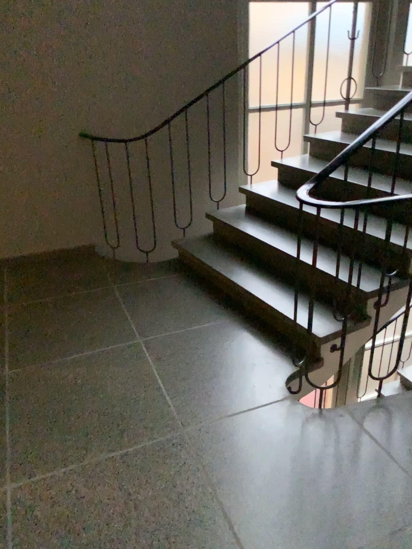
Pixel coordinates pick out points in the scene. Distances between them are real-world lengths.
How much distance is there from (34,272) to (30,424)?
1.64 metres

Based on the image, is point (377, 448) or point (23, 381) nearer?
point (377, 448)

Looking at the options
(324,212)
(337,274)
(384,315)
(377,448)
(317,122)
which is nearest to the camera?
(377,448)

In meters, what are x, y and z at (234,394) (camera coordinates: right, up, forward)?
(0.13, -0.57, 2.06)

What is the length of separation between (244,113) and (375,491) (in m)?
2.73

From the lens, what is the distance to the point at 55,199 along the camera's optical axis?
11.2 ft

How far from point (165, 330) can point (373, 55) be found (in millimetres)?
3345

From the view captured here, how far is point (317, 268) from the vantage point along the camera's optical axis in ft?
7.62

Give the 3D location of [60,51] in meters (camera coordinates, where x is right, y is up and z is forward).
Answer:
(-0.97, 1.46, 3.06)

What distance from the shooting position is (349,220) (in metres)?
2.73

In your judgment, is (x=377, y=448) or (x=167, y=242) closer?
(x=377, y=448)

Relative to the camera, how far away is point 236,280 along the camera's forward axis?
8.93ft

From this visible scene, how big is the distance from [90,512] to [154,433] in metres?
0.40

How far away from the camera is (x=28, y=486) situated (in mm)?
1639

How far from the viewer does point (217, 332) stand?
253 cm

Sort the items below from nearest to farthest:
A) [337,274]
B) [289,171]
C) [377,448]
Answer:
[377,448], [337,274], [289,171]

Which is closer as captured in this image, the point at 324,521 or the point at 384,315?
the point at 324,521

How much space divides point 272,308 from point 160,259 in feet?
4.22

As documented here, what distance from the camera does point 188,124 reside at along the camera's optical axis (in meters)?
3.59

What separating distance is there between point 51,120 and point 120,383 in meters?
2.02

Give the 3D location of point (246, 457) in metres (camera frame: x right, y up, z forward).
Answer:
(0.16, -0.71, 1.73)

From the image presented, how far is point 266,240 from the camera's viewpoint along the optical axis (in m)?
2.92

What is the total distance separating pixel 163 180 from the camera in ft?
12.0
